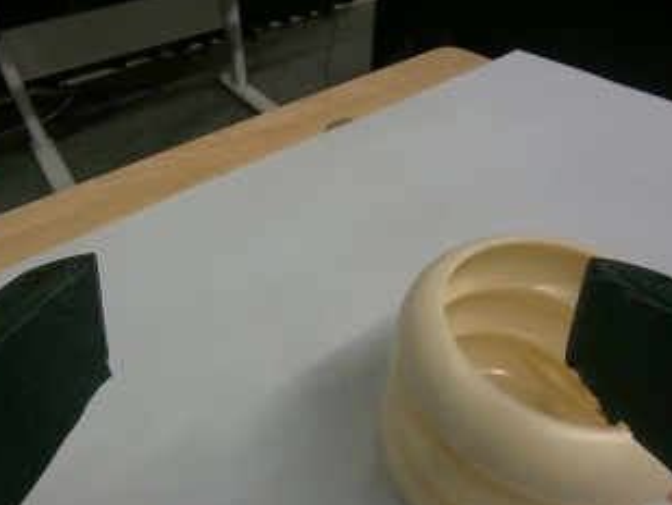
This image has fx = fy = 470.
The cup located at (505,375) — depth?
About 24.4 centimeters from the camera.
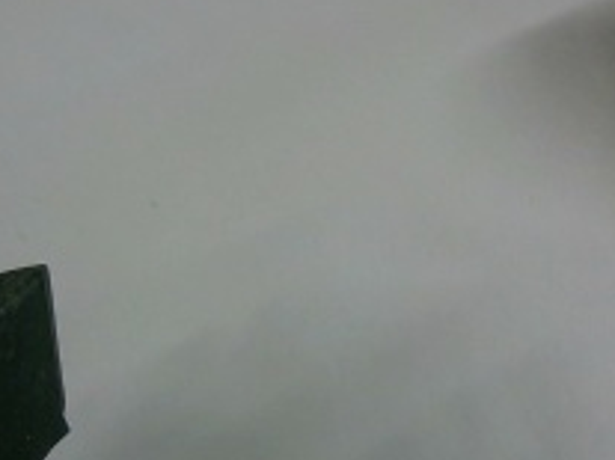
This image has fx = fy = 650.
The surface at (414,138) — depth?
About 24.1 centimeters from the camera.
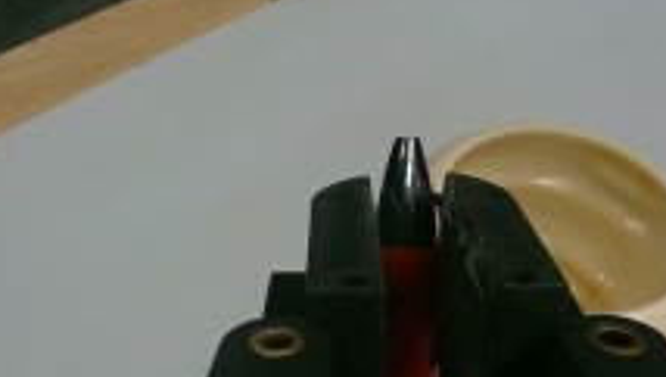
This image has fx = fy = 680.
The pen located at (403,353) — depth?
About 10.2 centimeters from the camera.
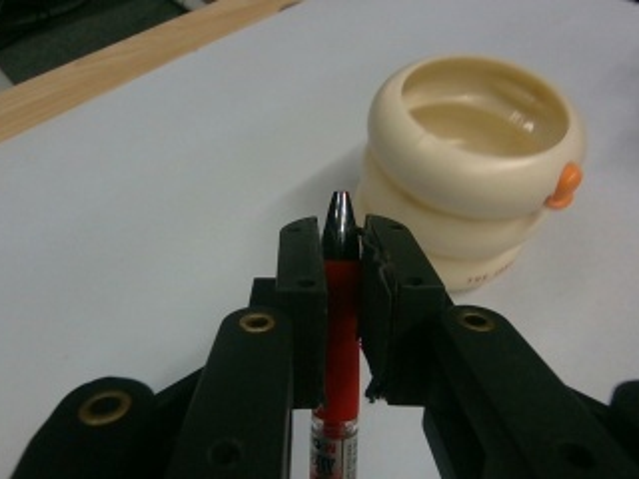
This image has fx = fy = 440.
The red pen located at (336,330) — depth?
About 10.3 centimeters from the camera.
